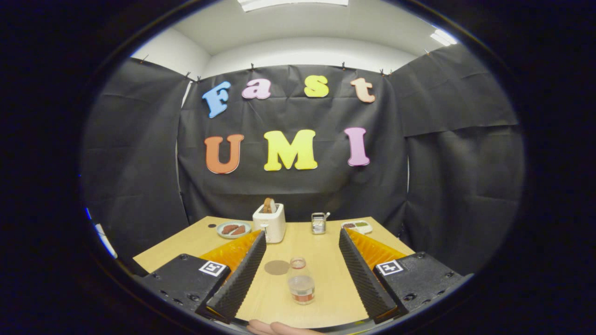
Report the depth value at the toaster located at (269, 222). (Unit: centimeters) Reply in plain English. -> The toaster located at (269, 222) sits about 61.0 centimetres away.
need distance the small metal rack located at (318, 223) to the shallow tray located at (357, 226)
(Unit: centimeters) Reply in plain English. -> Around 21.7 centimetres.
How much further from the lens than the round coaster located at (276, 267) is the spot at (347, 97) in centimeters? Reply in plain English. -> That's about 57.6 centimetres.
Between the small metal rack located at (318, 223) and the spot at (208, 195), how much farther out is the latter in centimeters? Reply in plain English. -> The spot at (208, 195) is 24.9 centimetres farther back.
